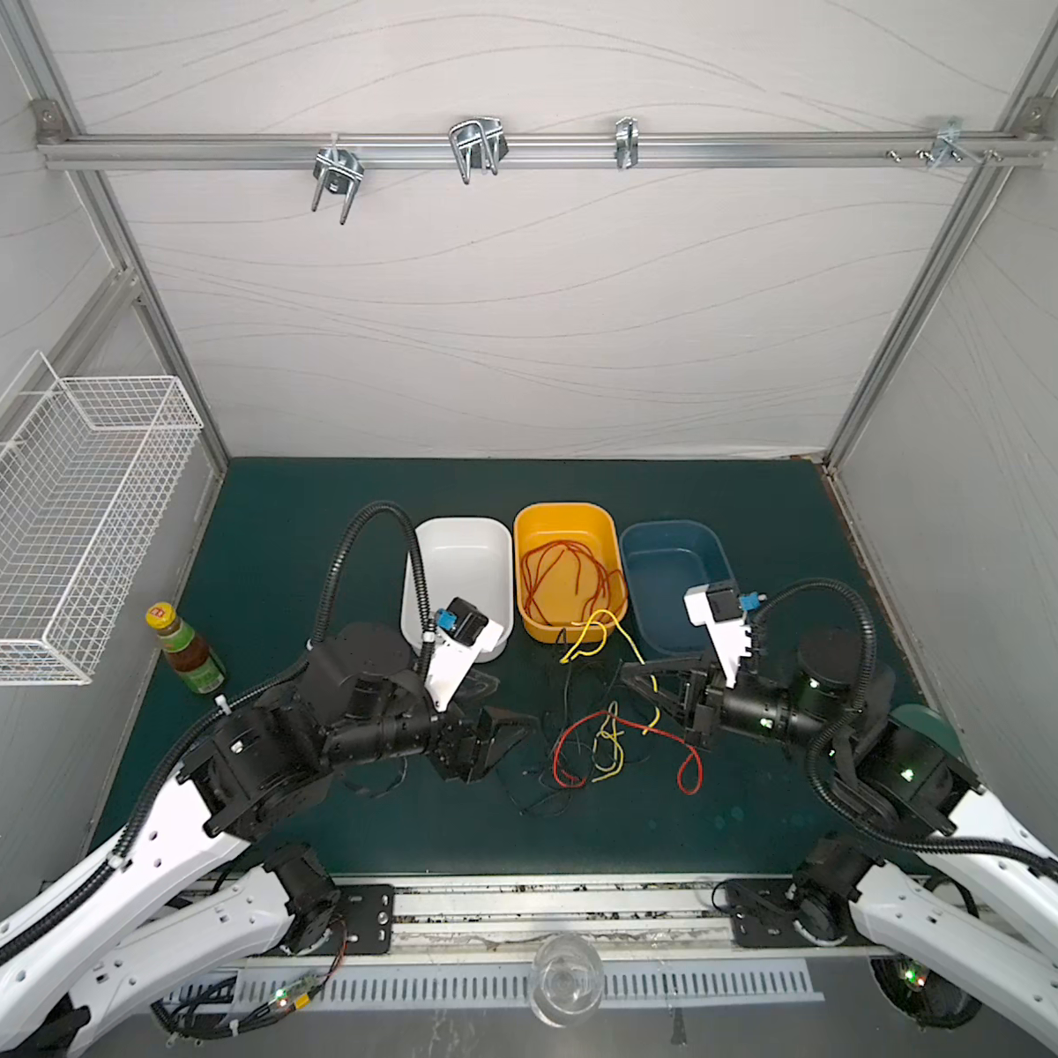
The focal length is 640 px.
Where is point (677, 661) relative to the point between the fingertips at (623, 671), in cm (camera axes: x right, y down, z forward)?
4.8, -1.6, -2.6
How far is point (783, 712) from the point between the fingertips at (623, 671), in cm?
15.4
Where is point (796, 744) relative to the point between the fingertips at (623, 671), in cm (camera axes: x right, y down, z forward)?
13.6, 4.3, -9.0
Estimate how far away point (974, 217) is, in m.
0.895
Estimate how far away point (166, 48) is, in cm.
76.4
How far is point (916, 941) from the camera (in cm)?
58.9
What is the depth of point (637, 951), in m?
0.731
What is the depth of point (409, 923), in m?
0.757
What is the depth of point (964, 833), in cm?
48.7
